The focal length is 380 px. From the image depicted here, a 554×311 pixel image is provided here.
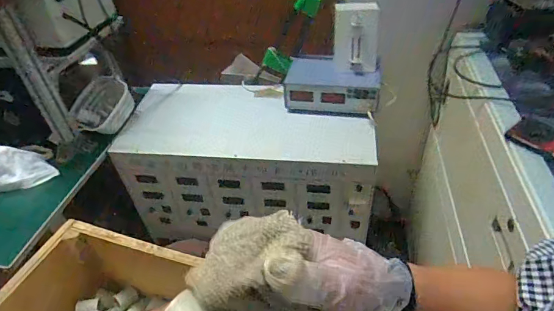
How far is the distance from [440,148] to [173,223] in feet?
2.85

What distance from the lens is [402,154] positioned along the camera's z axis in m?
1.19

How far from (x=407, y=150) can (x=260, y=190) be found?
0.49 metres

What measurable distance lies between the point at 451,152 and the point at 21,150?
1.22m

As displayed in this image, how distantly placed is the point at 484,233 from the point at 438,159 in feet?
0.84

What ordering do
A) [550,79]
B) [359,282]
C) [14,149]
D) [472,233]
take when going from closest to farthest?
[359,282], [550,79], [14,149], [472,233]

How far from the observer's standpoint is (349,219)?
1.05 m

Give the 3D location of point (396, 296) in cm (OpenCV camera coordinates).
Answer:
(7.9, 9.3, 25.0)

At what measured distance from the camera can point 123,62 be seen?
1.09 m

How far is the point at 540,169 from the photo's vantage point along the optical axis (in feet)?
2.21

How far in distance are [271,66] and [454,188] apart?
69.5cm

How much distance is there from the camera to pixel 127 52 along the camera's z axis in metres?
1.08

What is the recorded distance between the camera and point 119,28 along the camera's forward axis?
1.05m

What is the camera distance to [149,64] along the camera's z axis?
3.706ft

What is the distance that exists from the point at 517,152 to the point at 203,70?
870 millimetres

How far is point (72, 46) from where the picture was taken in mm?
910

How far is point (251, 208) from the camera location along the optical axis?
3.625 feet

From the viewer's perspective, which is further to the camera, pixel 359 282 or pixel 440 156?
pixel 440 156

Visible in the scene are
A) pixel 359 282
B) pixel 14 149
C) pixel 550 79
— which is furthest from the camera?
pixel 14 149

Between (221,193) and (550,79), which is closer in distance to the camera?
(550,79)

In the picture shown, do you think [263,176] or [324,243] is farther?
[263,176]

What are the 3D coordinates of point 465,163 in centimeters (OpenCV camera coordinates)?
(59.1, 2.4, 118.4)

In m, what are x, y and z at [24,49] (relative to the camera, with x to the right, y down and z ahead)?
(-0.587, -0.246, 0.878)
